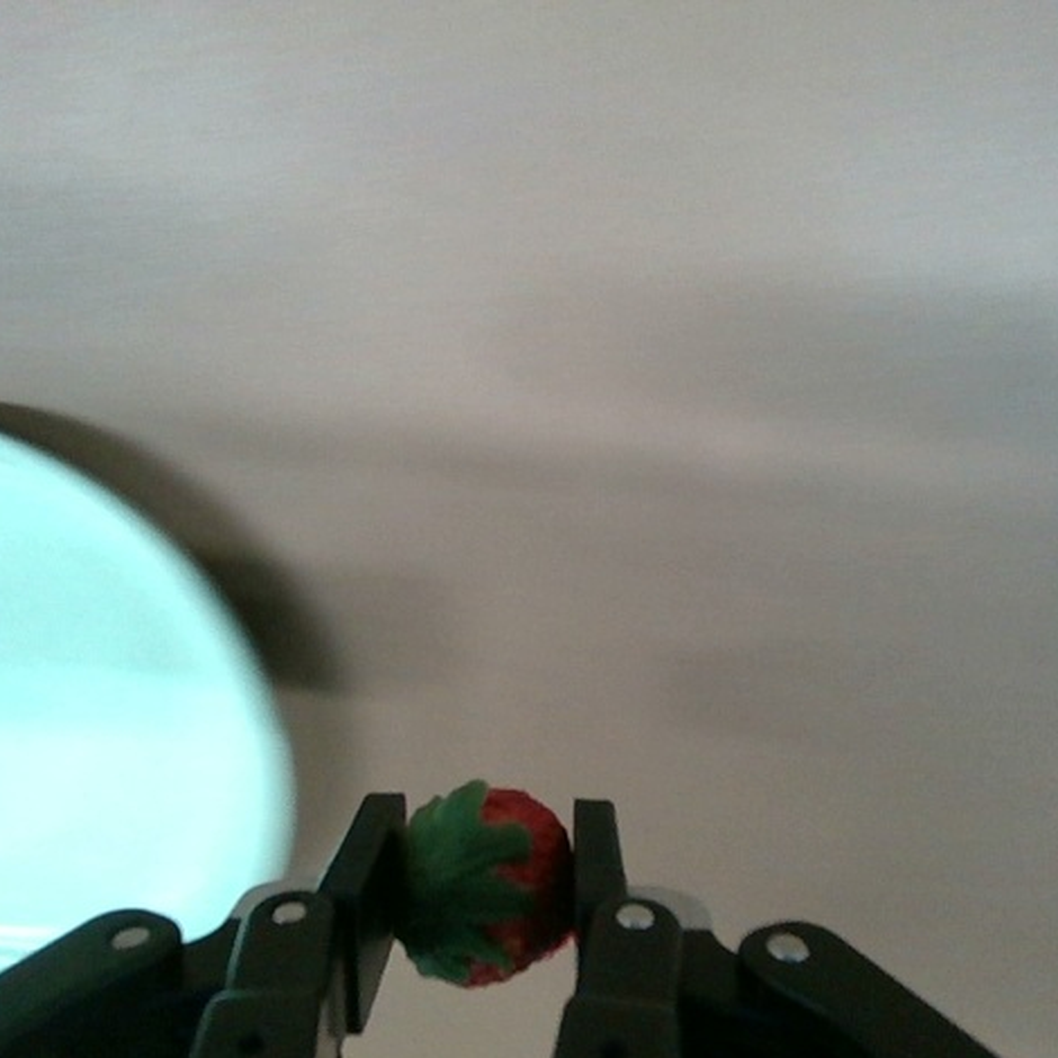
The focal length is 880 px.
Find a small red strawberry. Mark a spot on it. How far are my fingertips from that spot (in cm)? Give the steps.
Where the fingertips would meet: at (485, 879), depth: about 16.4 cm
Small red strawberry: at (485, 885), depth: about 13.7 cm
Ahead = object depth - fingertip depth = 13.7 - 16.4 = -2.7 cm
Right of the fingertips: about 0.2 cm
Down from the fingertips: about -1.0 cm
Straight-line distance = sqrt(ahead^2 + right^2 + down^2) = sqrt((-2.7)^2 + 0.2^2 + (-1.0)^2) = 2.9 cm
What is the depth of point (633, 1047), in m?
0.09
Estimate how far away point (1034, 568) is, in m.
0.24
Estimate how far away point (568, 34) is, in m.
0.20
